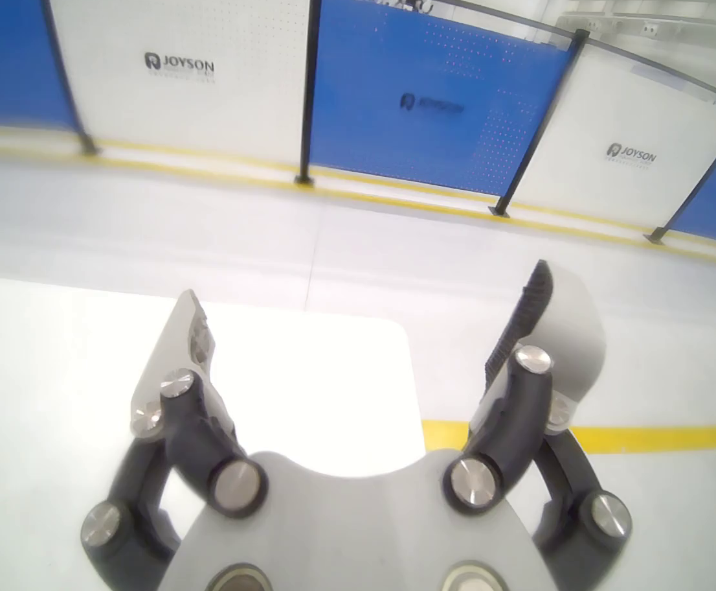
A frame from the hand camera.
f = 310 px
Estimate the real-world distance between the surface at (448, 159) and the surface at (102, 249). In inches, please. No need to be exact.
Approx. 79 in.

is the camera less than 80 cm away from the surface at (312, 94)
No.

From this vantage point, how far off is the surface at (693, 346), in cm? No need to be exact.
Approx. 153 cm.

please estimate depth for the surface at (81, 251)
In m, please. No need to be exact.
Approx. 1.38 m.

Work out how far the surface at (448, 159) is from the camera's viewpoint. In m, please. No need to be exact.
Approx. 2.01 m.

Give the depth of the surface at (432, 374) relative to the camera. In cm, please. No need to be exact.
Approx. 120 cm.

